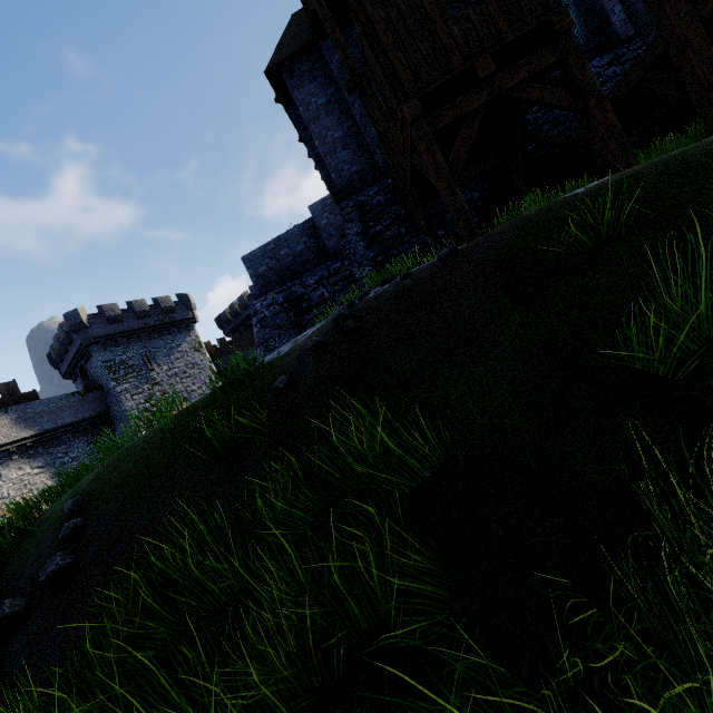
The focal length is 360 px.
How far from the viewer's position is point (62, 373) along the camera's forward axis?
3744 centimetres

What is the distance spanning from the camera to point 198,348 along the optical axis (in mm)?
38688

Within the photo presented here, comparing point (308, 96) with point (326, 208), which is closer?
point (326, 208)

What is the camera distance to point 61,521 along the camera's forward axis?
174 inches

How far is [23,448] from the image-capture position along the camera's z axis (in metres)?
26.8

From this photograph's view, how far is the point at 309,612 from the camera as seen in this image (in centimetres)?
182

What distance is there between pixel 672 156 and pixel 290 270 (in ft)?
39.2

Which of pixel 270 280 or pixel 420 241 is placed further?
pixel 270 280

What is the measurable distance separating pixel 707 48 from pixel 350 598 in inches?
386

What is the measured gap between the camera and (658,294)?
230 centimetres

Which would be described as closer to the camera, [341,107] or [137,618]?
[137,618]

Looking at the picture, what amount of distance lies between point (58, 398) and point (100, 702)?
1417 inches

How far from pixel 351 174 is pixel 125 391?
29.4 metres

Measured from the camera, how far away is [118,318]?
33.2 meters

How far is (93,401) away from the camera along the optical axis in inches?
1244

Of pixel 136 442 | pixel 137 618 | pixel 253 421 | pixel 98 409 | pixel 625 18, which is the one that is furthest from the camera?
pixel 98 409

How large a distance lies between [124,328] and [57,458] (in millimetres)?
12174

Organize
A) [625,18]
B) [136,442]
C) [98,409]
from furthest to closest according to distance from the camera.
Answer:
[98,409] → [625,18] → [136,442]

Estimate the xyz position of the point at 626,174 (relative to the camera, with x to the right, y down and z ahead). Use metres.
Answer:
(2.83, -1.91, 3.73)

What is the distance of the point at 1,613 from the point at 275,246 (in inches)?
495

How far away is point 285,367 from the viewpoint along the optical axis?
16.1 feet

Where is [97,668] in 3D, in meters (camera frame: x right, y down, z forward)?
(-1.76, 2.12, 2.42)

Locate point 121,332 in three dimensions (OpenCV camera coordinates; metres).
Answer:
(-21.98, -2.24, 33.41)
